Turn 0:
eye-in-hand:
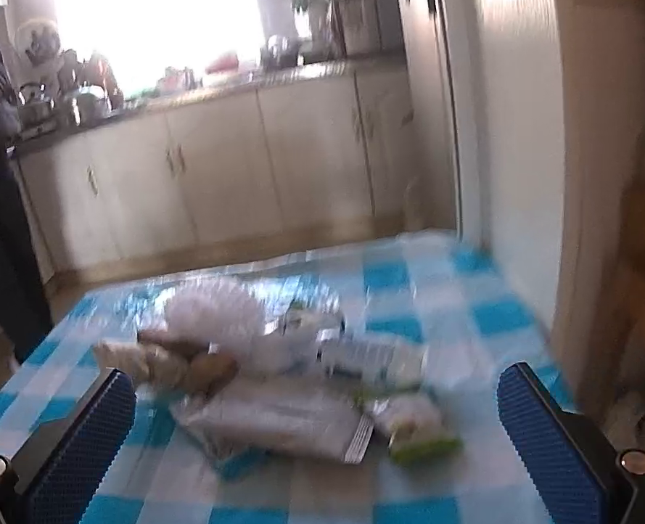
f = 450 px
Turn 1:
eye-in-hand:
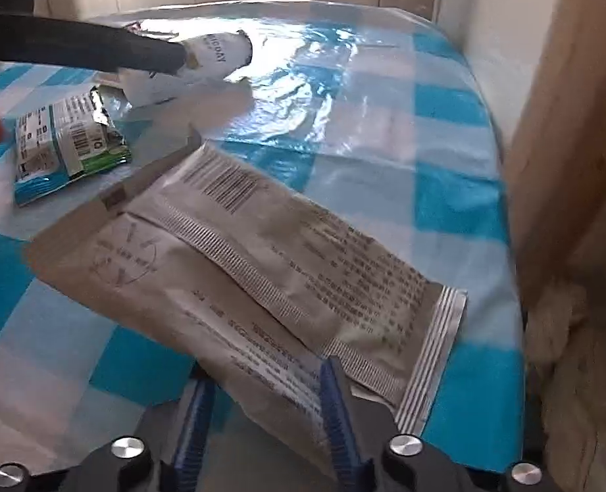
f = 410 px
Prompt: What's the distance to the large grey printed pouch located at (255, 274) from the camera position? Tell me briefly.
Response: Somewhere near 13.3cm.

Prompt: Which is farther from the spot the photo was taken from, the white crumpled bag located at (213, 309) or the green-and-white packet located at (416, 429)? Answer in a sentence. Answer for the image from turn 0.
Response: That's the white crumpled bag.

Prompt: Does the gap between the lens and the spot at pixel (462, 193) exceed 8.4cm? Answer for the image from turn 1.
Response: Yes.

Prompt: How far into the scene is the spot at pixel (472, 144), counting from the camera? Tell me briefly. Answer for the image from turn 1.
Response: 23.8cm or so.

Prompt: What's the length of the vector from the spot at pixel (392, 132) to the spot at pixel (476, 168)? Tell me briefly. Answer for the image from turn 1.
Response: Estimated: 5.6cm.

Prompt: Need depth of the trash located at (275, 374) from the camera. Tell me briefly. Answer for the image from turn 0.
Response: Around 37.2cm.

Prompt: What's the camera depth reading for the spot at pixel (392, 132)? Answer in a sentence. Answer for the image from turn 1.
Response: I'd estimate 24.0cm.

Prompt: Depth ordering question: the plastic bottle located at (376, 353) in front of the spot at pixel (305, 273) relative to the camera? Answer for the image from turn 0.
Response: Yes.

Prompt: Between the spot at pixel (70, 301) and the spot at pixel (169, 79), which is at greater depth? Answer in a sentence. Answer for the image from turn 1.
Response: That's the spot at pixel (169, 79).

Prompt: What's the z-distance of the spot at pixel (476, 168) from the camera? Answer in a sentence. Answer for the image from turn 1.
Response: The depth is 22.2cm.

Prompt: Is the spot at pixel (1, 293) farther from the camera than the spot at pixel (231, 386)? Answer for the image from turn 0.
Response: Yes.

